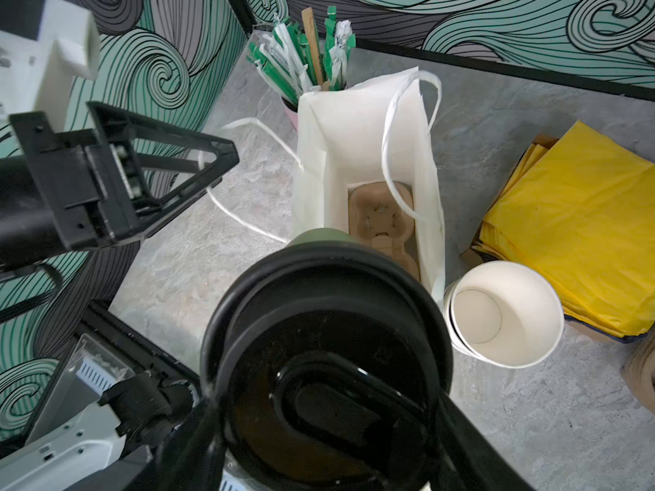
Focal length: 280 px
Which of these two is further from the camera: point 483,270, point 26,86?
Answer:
point 483,270
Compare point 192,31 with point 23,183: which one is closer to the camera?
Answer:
point 23,183
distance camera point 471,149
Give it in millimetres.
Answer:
503
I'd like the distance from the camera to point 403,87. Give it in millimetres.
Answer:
264
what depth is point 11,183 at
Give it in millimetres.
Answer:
136
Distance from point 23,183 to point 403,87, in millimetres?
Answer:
285
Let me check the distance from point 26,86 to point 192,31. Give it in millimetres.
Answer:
604
